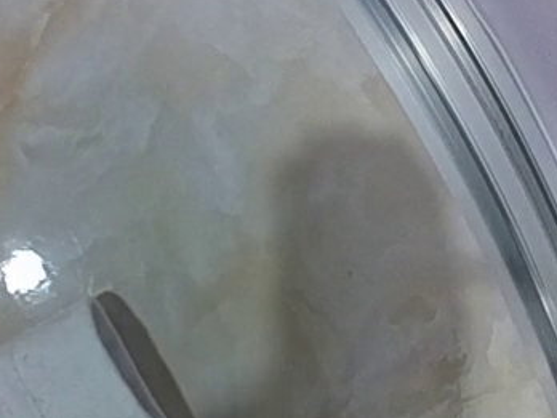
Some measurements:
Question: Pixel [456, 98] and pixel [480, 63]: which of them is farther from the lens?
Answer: Pixel [480, 63].

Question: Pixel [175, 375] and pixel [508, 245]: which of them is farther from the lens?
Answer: Pixel [508, 245].

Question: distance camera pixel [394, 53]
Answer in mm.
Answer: Around 131 millimeters.

